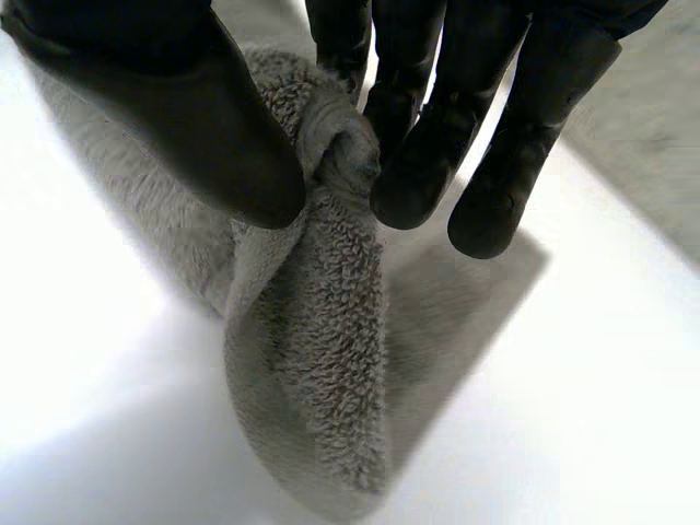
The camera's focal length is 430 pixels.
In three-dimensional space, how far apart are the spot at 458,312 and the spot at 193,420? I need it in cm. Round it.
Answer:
16
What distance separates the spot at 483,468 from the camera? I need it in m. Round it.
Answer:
0.20
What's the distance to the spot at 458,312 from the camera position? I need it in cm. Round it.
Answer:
26
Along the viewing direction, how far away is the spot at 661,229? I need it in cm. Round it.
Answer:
53
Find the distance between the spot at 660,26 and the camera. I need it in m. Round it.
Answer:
0.49
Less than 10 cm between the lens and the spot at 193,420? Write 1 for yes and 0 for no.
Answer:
0
